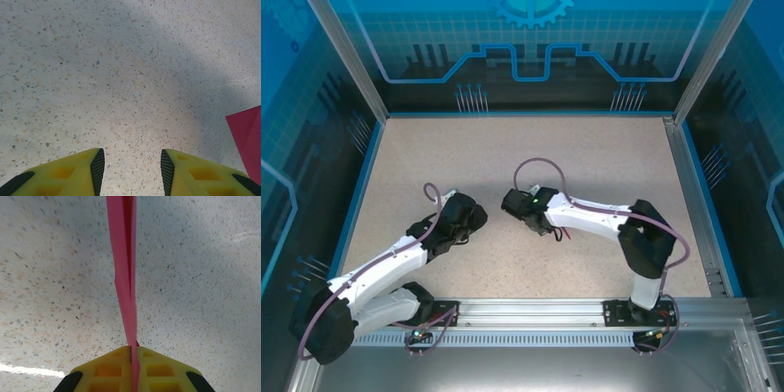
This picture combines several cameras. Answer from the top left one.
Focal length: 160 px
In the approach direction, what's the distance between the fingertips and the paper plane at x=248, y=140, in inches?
4.5

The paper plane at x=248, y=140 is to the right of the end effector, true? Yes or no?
yes

